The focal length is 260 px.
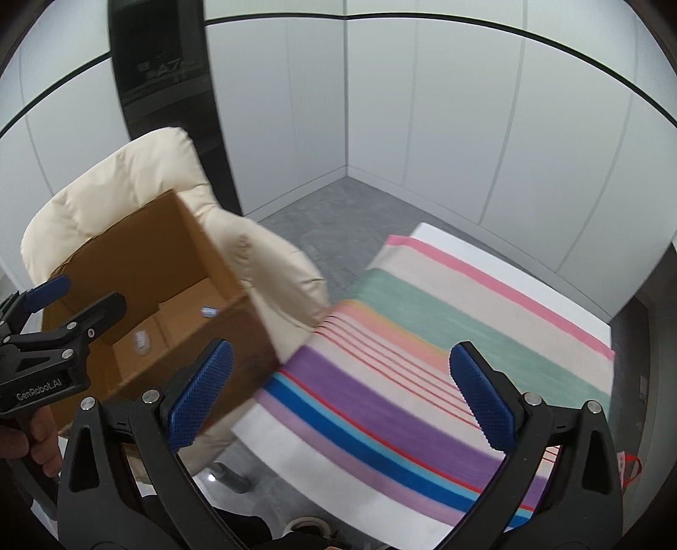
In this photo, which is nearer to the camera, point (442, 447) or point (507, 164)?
point (442, 447)

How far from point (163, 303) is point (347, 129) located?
138.1 cm

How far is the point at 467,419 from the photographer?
278mm

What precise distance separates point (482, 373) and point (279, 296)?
0.39 meters

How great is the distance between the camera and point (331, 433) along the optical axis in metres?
0.28

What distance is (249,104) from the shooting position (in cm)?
91.2

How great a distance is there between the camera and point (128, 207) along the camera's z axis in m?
0.43

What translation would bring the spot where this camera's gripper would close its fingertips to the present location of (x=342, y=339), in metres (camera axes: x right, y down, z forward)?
(0.004, 0.069, 0.245)

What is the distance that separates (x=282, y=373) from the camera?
0.34 metres

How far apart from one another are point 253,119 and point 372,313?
1.01 meters

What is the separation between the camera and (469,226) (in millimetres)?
1195

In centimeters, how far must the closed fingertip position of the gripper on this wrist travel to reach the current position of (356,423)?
22.8

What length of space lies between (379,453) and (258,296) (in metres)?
0.35

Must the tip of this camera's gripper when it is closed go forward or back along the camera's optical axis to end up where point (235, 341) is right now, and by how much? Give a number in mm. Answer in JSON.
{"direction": "forward", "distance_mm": 121}

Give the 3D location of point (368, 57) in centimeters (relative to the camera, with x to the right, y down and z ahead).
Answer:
(14.7, -105.6, 99.3)

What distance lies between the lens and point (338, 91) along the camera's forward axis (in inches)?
46.96

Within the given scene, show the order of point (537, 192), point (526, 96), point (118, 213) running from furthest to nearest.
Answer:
point (537, 192)
point (526, 96)
point (118, 213)

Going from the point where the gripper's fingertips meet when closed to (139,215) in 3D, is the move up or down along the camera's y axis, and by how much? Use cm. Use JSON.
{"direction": "up", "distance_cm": 12.0}

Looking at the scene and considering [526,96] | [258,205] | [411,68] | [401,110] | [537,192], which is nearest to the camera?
[526,96]

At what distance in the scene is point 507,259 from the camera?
1.11m

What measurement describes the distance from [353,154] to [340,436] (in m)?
1.51

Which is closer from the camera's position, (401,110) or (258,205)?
(401,110)

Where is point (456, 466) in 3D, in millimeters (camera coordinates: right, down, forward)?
(149, 254, 234)

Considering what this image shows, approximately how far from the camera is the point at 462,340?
1.189 feet

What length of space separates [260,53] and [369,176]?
3.124ft

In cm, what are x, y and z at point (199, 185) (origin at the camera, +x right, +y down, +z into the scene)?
(-31.6, -18.3, 50.5)
